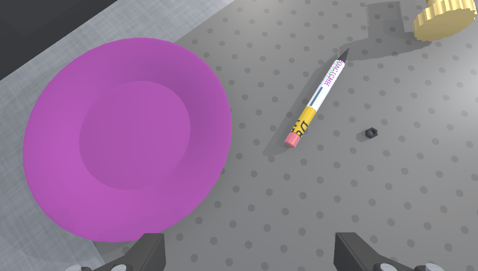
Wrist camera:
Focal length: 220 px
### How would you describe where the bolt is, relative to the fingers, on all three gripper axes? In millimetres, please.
201 millimeters to the right, 144 millimeters up and 148 millimeters forward

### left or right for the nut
right

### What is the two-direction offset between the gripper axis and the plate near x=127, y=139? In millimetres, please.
123 millimeters to the left and 23 millimeters up

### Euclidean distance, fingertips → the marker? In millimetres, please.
171 millimeters

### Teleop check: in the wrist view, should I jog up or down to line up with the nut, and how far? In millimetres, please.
32 millimeters up

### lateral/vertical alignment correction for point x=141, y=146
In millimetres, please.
107 millimeters to the left and 16 millimeters up

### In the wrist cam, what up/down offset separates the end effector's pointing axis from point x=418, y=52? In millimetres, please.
117 millimeters up

